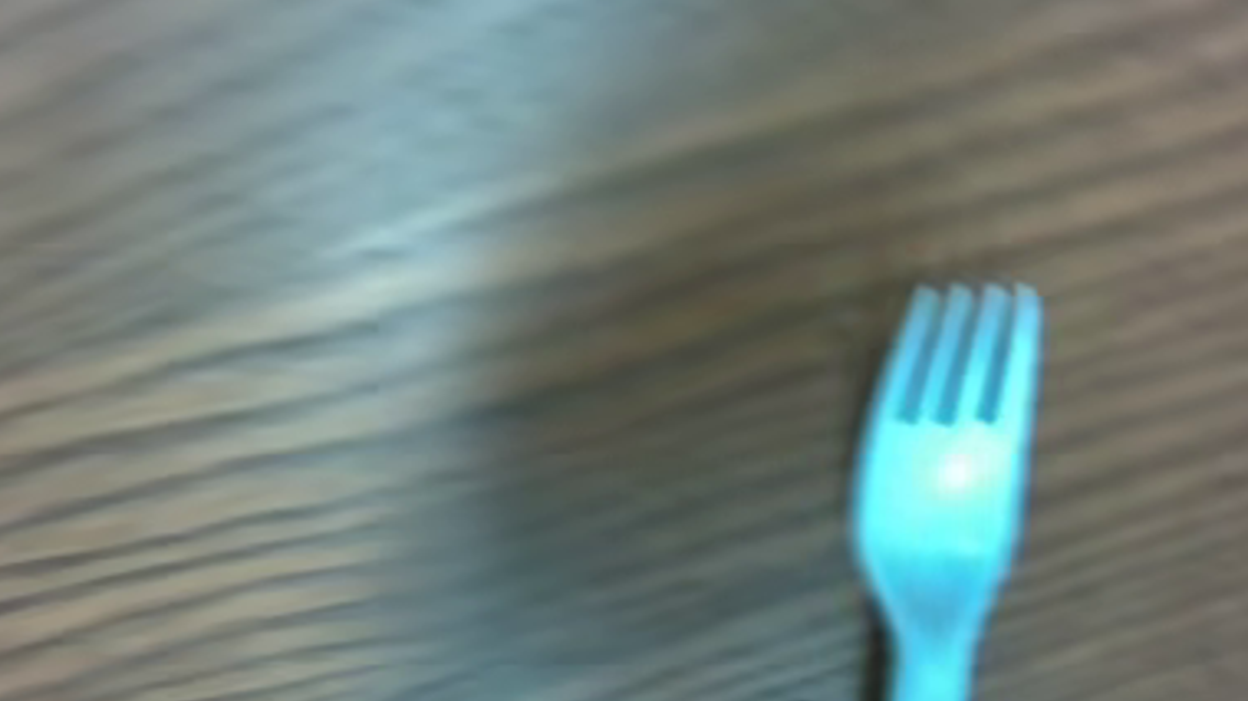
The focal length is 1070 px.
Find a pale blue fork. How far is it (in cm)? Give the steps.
Pixel: (953, 413)
Edges: (853, 508), (1019, 532)
Size in pixels = √((1019 - 853)² + (532 - 508)²) = 168 px
Real size ≈ 2.6 cm
Distance from the camera = focal length × real size / size in pixels = 1070 × 2.6 / 168 = 16.6 cm
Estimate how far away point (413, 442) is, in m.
0.171
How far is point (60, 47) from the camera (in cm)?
15.6
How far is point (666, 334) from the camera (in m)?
0.166
